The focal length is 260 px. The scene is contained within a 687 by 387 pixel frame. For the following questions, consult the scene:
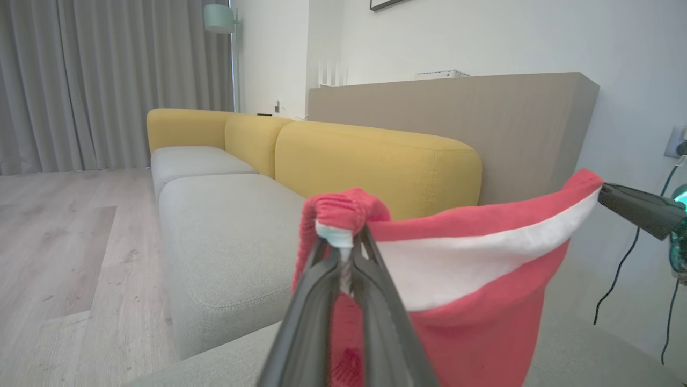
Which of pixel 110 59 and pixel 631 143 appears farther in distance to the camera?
pixel 110 59

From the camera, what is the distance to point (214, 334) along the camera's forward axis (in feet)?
1.691

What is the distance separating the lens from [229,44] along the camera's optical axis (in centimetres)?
304.0

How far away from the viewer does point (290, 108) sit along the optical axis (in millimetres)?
2012

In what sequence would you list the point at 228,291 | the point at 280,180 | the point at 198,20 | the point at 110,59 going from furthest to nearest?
1. the point at 198,20
2. the point at 110,59
3. the point at 280,180
4. the point at 228,291

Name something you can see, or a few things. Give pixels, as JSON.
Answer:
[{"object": "garment", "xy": [472, 279]}]

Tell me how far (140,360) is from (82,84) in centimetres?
304.6

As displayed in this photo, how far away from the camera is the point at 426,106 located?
106.5 cm

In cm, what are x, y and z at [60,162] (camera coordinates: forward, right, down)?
(244.3, -279.0, -42.9)

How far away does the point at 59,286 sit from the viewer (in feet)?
3.201

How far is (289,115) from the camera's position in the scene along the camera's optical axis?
2045 millimetres

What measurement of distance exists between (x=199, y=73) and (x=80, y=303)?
286.0 cm

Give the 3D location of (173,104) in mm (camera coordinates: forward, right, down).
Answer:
(2881, -1914, -1144)

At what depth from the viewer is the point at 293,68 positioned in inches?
74.71

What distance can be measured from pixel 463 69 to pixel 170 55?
3.045 metres

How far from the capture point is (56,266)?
3.571ft

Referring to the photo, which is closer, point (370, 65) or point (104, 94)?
point (370, 65)

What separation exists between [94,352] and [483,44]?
5.879 ft
